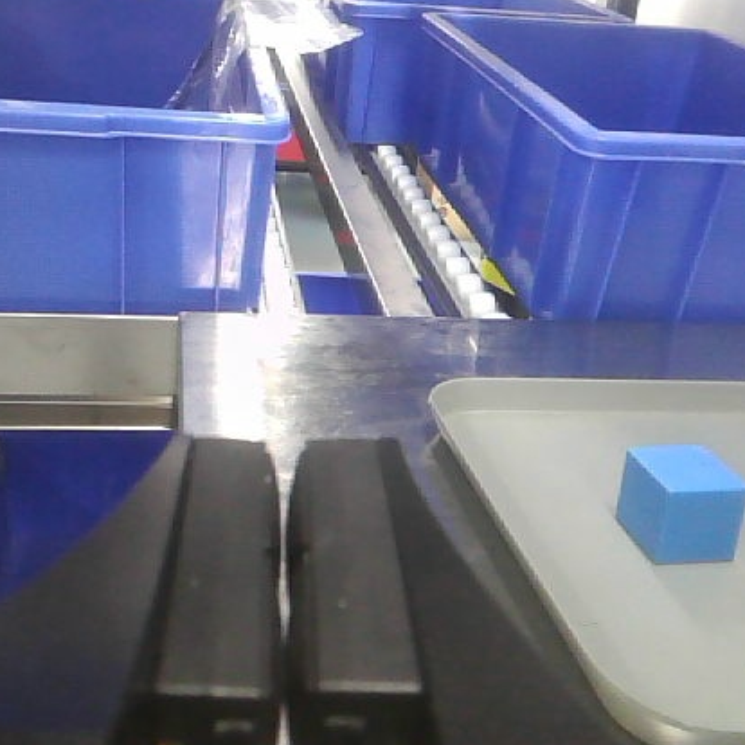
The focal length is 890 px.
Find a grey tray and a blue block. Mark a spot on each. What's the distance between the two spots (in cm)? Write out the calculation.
Grey tray: at (722, 661), depth: about 31.7 cm
Blue block: at (682, 499), depth: about 35.6 cm
Difference in the image plane: about 4.8 cm
Depth difference = 35.6 - 31.7 = 3.9 cm
Distance = sqrt(difference in the image plane^2 + depth difference^2) = sqrt(4.8^2 + 3.9^2) = 6.2 cm
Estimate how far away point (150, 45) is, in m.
0.97
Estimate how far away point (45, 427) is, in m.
0.65
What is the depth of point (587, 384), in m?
0.50
